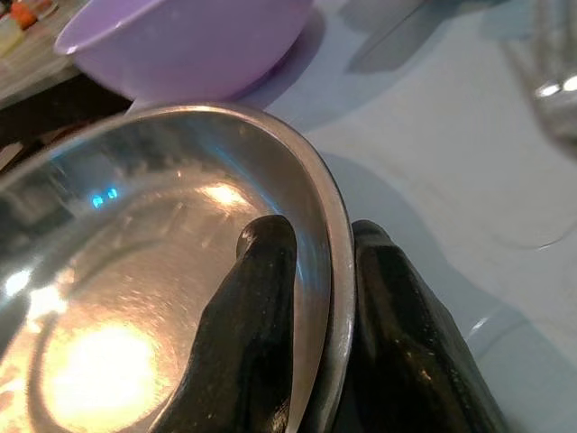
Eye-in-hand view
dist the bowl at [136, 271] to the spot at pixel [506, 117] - 148 mm
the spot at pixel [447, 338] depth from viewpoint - 61 mm
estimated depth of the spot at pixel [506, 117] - 122 mm
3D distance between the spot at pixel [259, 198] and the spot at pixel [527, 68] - 106 mm
